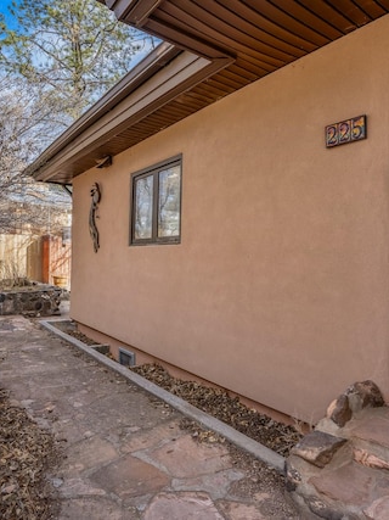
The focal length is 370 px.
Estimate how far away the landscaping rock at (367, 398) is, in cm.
223.8
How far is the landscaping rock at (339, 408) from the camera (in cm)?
210.2
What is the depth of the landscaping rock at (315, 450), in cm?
188.2
